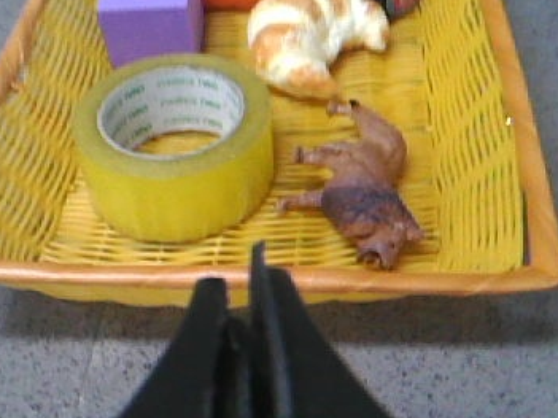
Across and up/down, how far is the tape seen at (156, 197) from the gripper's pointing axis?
4.2cm to the left; 10.6cm down
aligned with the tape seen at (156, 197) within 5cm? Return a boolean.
False
